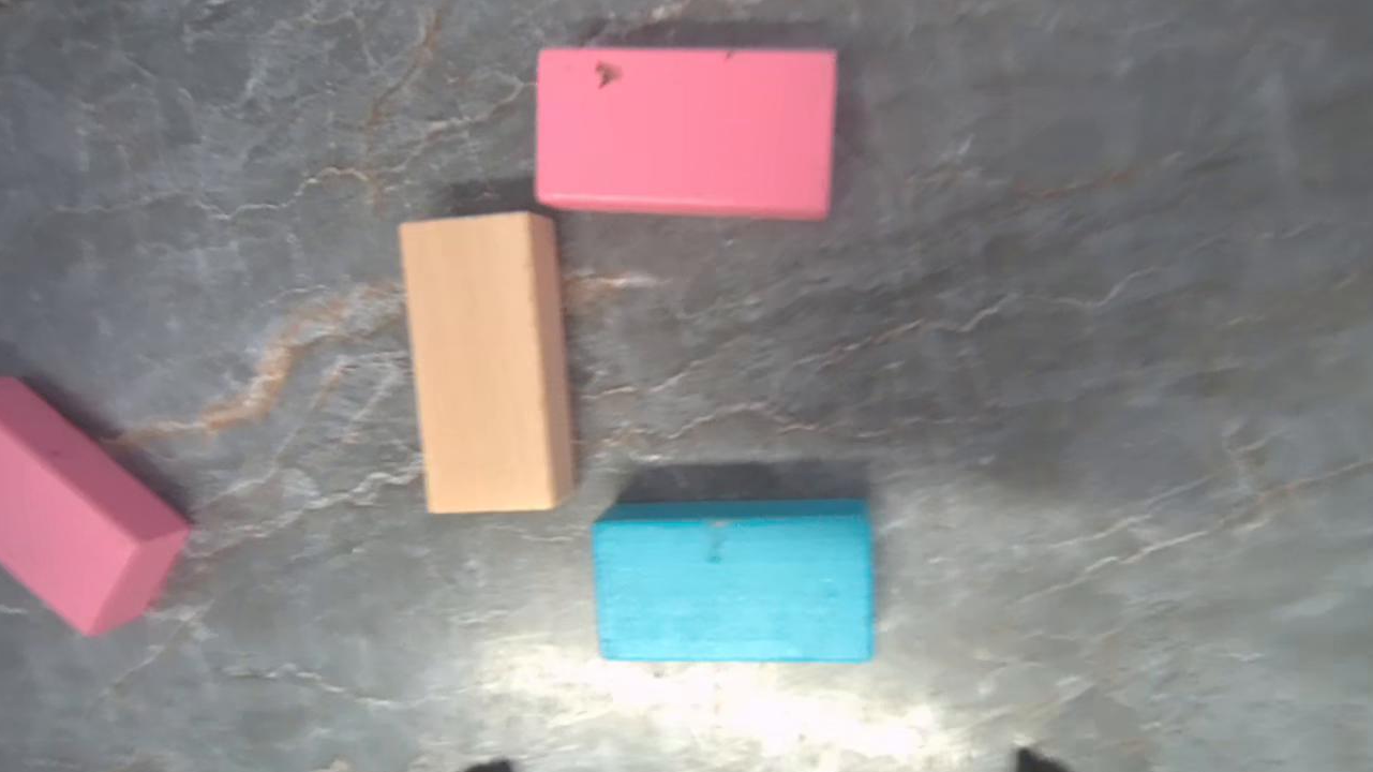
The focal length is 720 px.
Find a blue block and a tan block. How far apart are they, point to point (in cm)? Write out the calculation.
Blue block: pixel (718, 582), depth ~ 15.3 cm
Tan block: pixel (482, 265), depth ~ 15.3 cm
Offset across the image ~ 8.0 cm
Depth offset = 15.3 - 15.3 = 0.0 cm
Straight-line distance = sqrt(offset across the image**2 + depth offset**2) = sqrt(8.0**2 + 0.0**2) = 8.0 cm
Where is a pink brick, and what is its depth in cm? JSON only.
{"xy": [3, 465], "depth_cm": 17.1}
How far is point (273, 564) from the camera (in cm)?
18.2
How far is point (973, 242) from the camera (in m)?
0.153
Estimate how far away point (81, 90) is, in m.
0.175
